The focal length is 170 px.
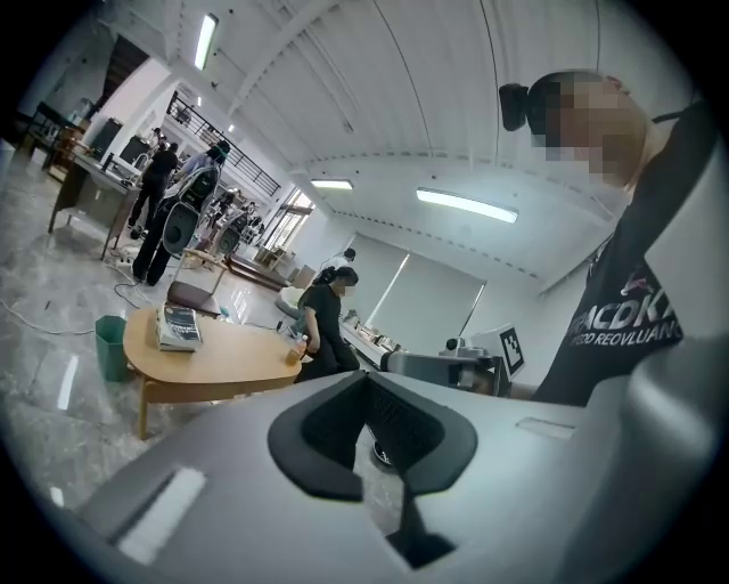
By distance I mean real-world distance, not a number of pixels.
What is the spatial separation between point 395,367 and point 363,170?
326.7 cm

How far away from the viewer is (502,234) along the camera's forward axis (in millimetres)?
2142

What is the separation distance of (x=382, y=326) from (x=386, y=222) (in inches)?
99.81

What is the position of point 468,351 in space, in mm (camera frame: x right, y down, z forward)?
(131, 79, 189)

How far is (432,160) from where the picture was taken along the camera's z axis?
1.751 m

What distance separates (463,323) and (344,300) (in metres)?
2.766

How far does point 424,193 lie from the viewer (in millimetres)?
1901

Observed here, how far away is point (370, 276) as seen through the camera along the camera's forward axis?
166.51 inches

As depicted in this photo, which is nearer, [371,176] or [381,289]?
[371,176]

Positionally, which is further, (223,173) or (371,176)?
(223,173)

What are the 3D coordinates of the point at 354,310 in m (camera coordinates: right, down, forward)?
(-0.217, 0.526, 4.082)

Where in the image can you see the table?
[205, 358]

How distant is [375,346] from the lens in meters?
3.454

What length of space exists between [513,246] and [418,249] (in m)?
1.917

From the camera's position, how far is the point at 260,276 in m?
4.028

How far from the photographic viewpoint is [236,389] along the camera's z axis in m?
0.627

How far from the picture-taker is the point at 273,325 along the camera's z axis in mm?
2561

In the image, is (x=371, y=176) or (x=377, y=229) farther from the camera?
(x=377, y=229)
